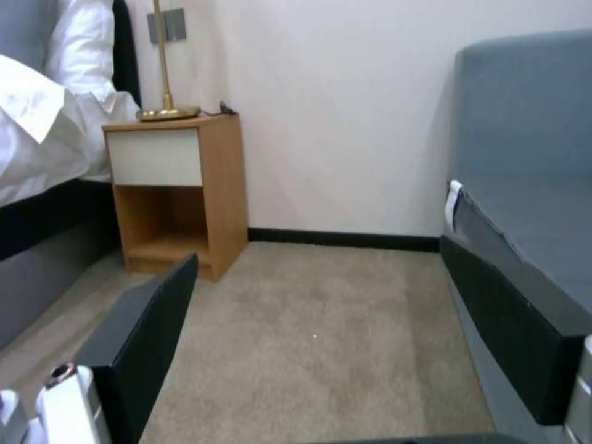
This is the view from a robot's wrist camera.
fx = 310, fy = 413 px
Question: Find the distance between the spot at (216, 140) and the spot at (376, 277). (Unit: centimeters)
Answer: 67.4cm

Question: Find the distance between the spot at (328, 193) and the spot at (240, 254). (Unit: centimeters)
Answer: 41.4cm

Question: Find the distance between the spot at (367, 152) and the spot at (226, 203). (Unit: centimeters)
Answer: 56.7cm

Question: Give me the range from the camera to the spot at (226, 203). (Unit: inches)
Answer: 45.7in

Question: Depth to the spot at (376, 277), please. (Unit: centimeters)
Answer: 107.8cm

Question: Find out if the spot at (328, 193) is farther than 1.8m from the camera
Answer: no

